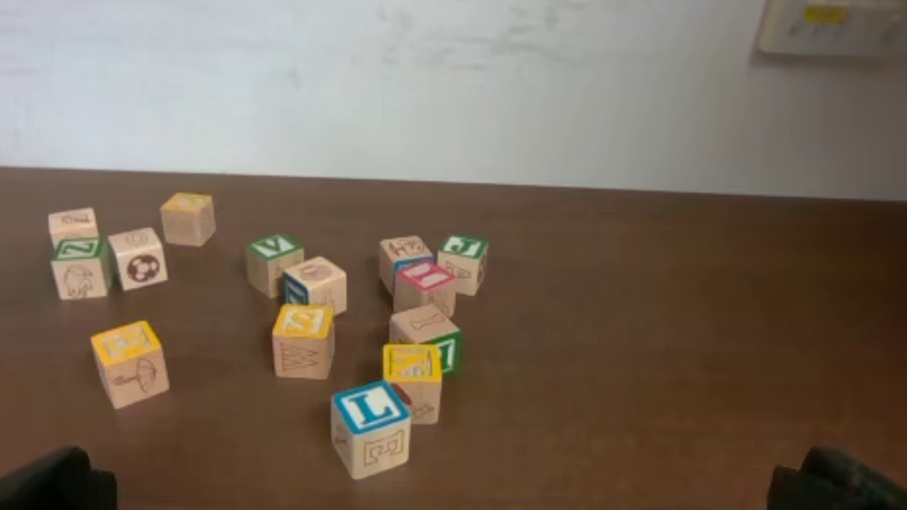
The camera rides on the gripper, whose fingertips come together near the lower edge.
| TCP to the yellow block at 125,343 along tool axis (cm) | 21.6 |
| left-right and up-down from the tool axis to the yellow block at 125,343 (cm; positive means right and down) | -15.3, 11.3 |
